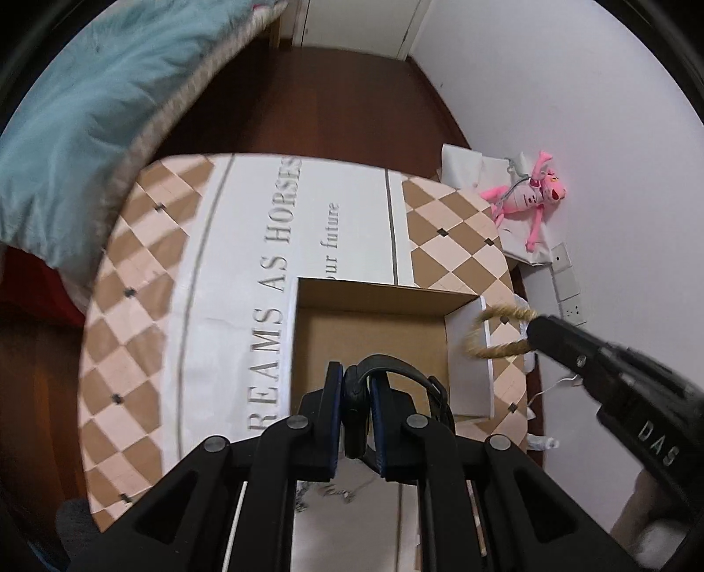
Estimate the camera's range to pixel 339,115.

108.7 cm

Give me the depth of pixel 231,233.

28.5 cm

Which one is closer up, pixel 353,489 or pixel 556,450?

Pixel 353,489

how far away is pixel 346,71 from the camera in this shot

130.5 cm

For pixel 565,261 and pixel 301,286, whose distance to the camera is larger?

Pixel 565,261

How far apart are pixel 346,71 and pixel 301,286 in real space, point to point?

183.6 cm

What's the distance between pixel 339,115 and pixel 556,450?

165.3 cm

